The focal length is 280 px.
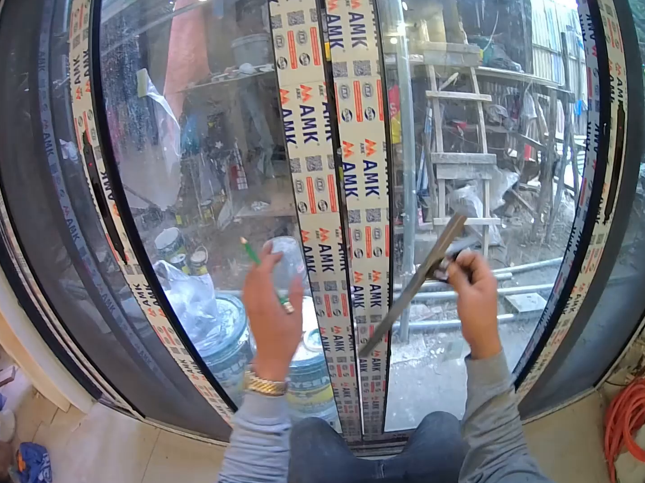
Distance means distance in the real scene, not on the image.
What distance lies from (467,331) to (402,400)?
41.37 inches

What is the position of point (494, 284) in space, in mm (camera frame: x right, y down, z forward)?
(237, 61, 326)

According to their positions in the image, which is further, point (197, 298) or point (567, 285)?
point (197, 298)

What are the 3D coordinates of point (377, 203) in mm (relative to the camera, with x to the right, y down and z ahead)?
(79, -55, 389)

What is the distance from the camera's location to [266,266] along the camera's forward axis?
35.8 centimetres

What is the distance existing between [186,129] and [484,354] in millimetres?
2299

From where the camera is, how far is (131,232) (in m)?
0.372

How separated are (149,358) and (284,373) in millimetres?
584

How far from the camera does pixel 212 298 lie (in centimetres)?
75.1

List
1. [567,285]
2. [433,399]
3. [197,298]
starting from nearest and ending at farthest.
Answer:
[567,285] → [197,298] → [433,399]

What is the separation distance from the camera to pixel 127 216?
0.359 metres

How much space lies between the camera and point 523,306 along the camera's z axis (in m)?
1.341

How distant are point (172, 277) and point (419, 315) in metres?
1.427

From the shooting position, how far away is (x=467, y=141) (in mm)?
2163

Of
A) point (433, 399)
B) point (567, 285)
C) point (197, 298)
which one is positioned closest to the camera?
point (567, 285)

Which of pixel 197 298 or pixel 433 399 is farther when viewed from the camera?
pixel 433 399

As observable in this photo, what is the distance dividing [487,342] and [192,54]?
2.325m

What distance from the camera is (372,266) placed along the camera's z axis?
44.1 centimetres

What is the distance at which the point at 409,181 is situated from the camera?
999 mm

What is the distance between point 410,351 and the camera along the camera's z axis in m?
1.397

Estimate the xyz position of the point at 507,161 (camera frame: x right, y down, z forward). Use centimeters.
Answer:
(228.4, -99.2, 275.4)

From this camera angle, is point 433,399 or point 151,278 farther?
point 433,399

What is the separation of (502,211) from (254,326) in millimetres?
2919
